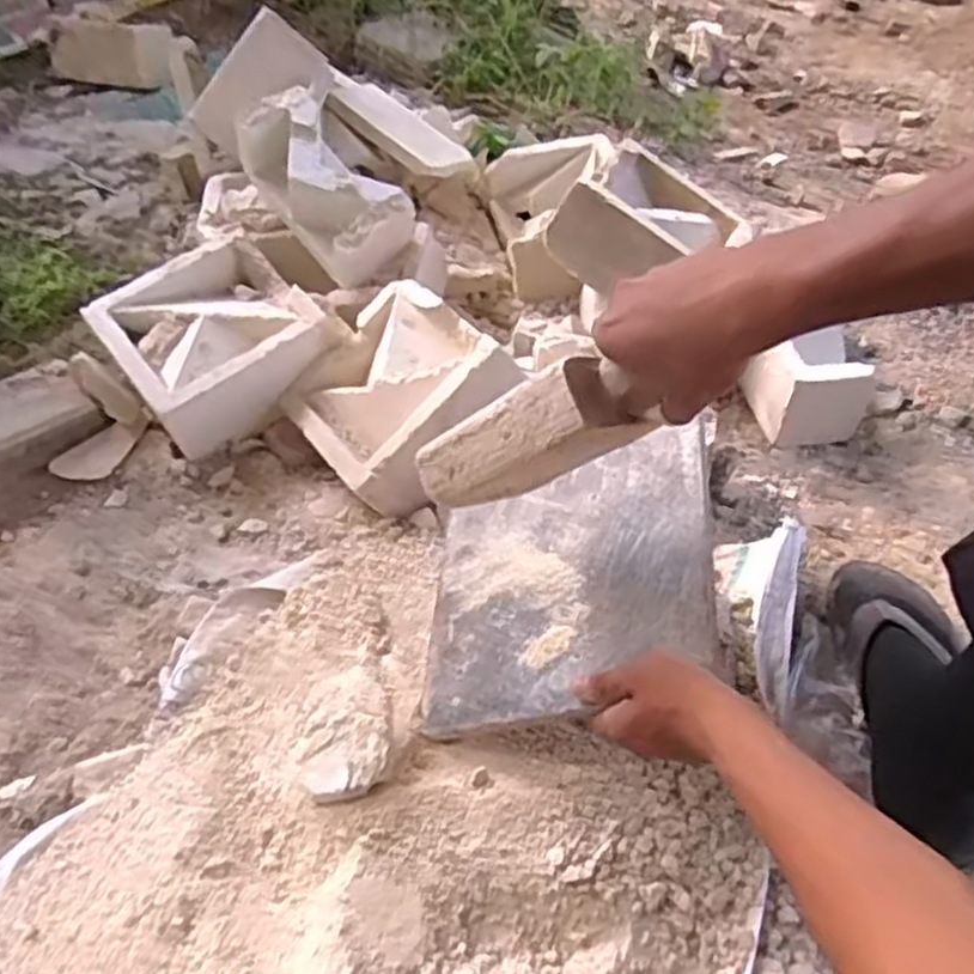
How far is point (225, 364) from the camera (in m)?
0.918
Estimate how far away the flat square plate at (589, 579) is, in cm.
68.3
